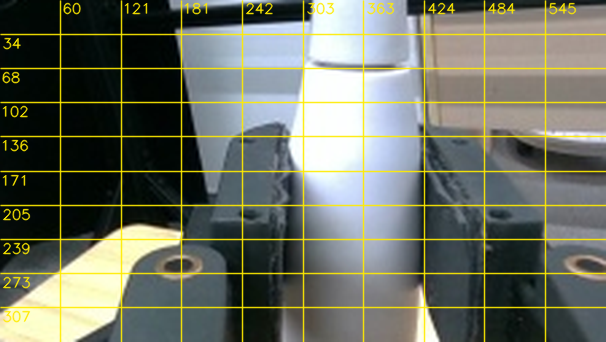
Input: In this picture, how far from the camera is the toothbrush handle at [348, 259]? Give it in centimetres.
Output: 9.4 cm
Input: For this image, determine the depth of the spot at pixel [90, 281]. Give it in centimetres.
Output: 53.7 cm
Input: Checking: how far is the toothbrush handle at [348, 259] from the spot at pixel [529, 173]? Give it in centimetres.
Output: 178.6 cm
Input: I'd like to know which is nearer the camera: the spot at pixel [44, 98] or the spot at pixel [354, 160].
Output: The spot at pixel [354, 160]
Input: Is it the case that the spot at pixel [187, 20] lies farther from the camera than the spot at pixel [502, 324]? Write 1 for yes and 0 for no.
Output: 1
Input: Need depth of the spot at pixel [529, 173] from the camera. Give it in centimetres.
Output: 175.0 cm
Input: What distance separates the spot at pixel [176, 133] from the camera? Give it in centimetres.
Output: 162.1 cm
